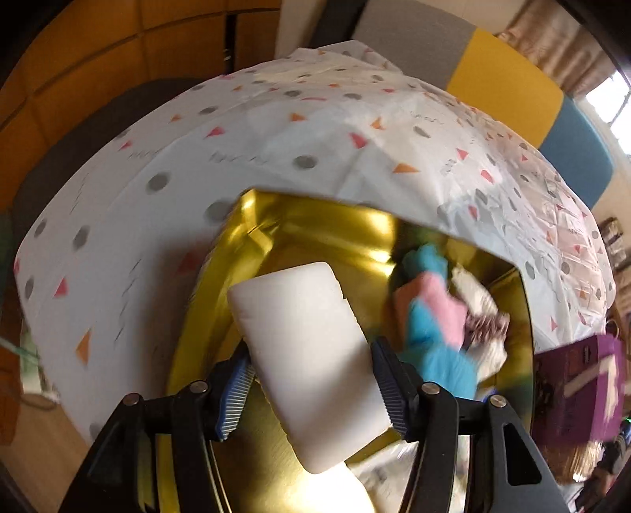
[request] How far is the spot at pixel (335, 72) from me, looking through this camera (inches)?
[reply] 17.6
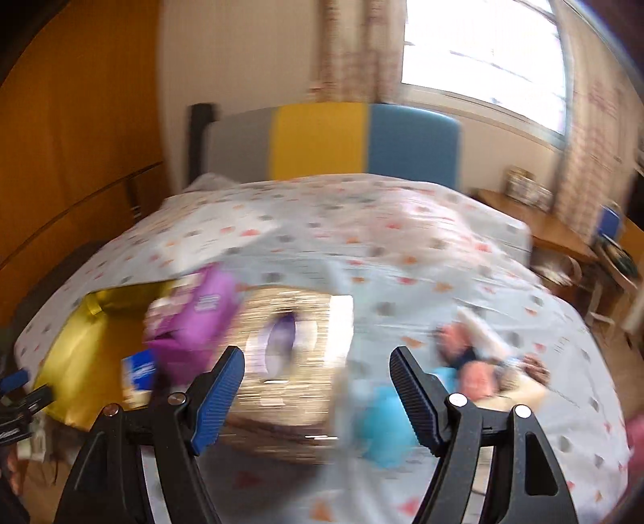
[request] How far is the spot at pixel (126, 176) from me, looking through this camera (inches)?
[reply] 38.7
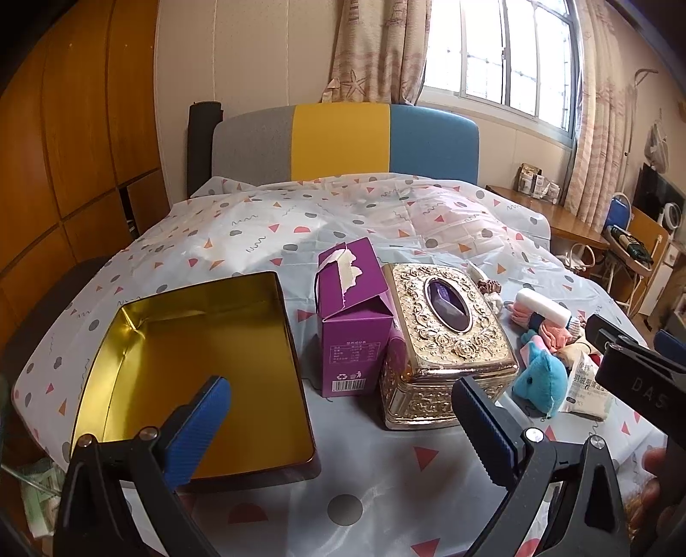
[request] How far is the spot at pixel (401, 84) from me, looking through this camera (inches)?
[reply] 32.0
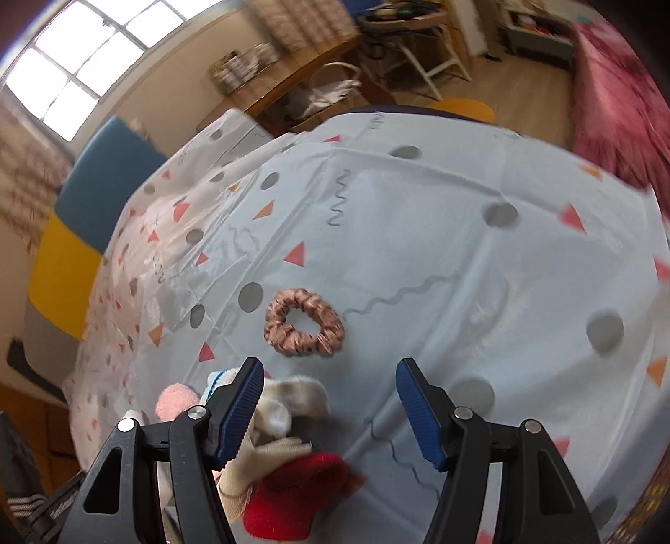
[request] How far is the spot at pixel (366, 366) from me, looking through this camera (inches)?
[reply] 6.8
